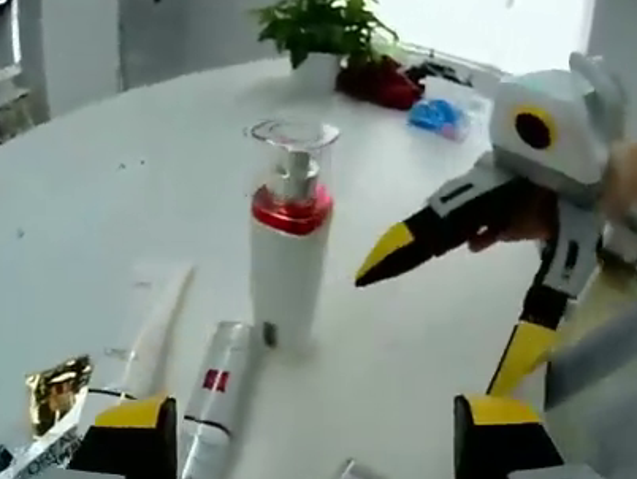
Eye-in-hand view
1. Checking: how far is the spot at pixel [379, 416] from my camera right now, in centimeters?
Approximately 21.0 centimeters
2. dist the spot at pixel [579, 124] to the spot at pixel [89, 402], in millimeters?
Approximately 318 millimeters
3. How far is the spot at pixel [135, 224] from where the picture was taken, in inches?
Approximately 13.7 inches
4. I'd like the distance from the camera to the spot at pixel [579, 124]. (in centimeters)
Approximately 12.1 centimeters
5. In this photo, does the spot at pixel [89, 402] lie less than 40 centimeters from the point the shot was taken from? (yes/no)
Yes
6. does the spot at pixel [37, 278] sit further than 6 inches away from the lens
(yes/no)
Yes
